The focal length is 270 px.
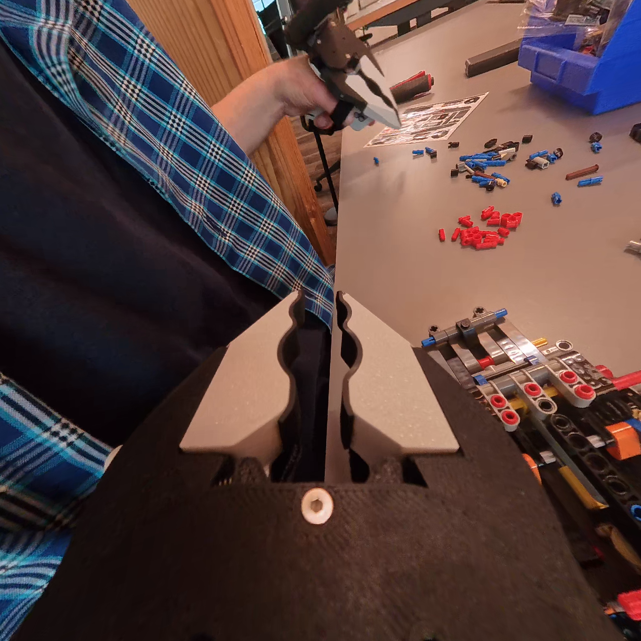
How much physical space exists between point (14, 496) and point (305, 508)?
126 millimetres

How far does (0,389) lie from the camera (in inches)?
3.96

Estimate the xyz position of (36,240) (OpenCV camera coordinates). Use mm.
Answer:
(-133, -38, 126)

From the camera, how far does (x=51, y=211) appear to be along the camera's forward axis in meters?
0.130

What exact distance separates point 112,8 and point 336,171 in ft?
7.968

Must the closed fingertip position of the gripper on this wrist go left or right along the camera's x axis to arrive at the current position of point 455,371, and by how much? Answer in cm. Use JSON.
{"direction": "right", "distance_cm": 8.4}

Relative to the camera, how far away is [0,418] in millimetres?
98

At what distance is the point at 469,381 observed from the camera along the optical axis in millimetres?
158

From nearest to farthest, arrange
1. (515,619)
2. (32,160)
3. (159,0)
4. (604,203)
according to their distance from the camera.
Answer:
1. (515,619)
2. (32,160)
3. (604,203)
4. (159,0)

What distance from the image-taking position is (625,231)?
0.660 feet

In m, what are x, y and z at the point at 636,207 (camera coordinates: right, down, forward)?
(0.249, -0.090, 0.212)

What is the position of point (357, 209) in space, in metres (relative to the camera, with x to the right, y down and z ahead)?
(0.049, -0.147, 0.354)

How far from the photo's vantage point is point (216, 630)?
0.121 ft

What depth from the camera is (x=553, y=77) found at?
0.342 m

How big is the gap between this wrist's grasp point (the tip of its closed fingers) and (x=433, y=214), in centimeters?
21.1

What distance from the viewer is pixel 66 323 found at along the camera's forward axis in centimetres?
12.5

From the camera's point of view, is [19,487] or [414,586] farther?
[19,487]

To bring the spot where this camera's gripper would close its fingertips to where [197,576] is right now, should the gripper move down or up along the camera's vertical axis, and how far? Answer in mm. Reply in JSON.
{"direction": "down", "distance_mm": 54}

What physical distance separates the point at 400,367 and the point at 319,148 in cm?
186.1

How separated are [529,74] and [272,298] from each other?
1.928 ft

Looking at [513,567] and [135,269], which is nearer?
[513,567]

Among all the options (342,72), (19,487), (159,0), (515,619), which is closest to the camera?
(515,619)

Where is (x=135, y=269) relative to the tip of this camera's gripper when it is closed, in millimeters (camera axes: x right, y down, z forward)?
(-106, -14, 1)

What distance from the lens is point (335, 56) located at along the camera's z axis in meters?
0.351

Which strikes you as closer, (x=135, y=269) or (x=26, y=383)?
(x=26, y=383)

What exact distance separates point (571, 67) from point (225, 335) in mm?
478

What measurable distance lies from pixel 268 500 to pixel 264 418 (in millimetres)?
22
